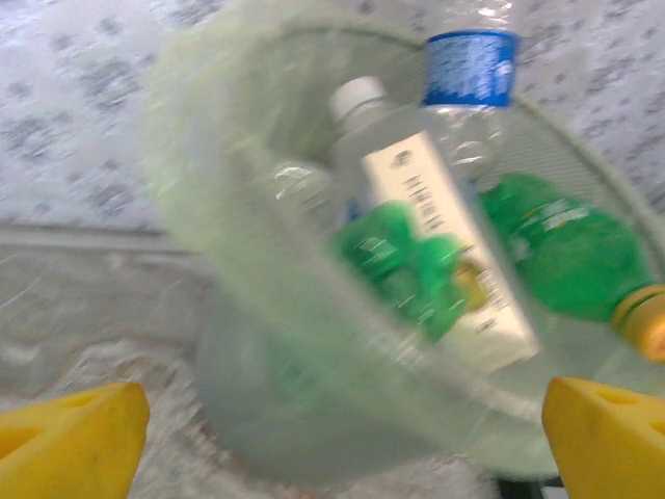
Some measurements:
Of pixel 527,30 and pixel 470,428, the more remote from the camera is pixel 527,30.
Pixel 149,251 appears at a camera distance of 426mm.
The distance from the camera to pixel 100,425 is 77mm.
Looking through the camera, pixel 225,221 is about 136mm away.
